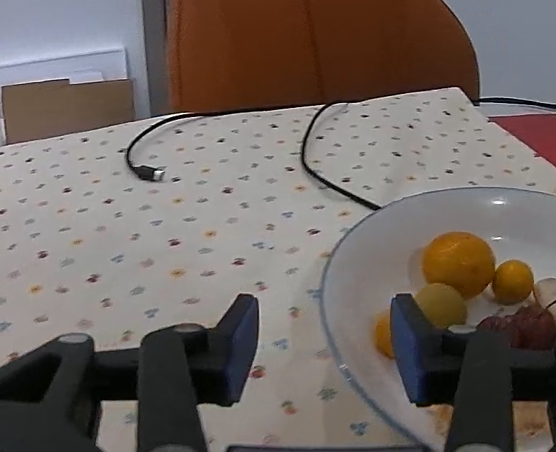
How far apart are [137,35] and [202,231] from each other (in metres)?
1.417

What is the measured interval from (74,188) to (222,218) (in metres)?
0.131

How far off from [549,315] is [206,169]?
27.8 centimetres

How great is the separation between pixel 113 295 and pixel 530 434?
0.226 meters

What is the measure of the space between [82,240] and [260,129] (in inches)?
8.21

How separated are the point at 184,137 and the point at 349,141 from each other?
14.7cm

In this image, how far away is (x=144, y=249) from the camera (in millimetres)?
320

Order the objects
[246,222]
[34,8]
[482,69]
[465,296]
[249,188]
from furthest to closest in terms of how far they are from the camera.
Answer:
[34,8] → [482,69] → [249,188] → [246,222] → [465,296]

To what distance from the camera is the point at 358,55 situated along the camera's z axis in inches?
27.31

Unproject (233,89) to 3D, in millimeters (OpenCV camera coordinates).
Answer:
(-50, -149, 561)

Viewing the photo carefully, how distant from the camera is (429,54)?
0.701m

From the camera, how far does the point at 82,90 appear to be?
1.516m

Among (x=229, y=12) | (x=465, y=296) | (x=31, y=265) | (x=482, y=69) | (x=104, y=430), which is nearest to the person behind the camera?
(x=104, y=430)

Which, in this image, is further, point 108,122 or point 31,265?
point 108,122

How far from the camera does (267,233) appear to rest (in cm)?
33.6

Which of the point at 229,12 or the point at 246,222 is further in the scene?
the point at 229,12

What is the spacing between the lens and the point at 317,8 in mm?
662

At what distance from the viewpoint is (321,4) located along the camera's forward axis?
0.662m

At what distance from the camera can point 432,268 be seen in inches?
10.12

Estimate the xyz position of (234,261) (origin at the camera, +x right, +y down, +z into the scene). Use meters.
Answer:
(-0.026, 0.021, 0.311)

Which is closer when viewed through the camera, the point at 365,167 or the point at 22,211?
the point at 22,211

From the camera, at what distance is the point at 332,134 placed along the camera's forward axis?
464 mm

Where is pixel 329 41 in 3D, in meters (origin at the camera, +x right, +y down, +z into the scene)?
(0.068, -0.251, 0.678)
